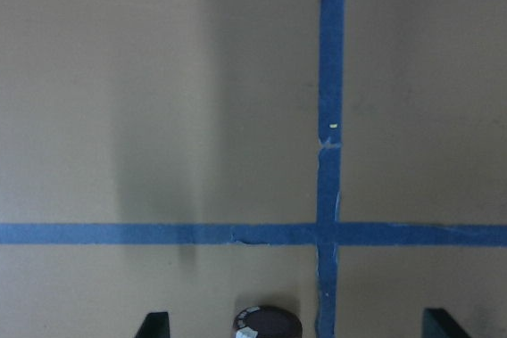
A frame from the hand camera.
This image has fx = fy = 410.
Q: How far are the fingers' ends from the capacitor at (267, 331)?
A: around 1.6 cm
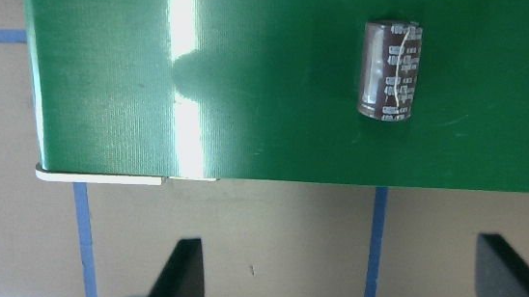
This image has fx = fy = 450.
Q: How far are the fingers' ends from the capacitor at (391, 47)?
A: around 11.7 cm
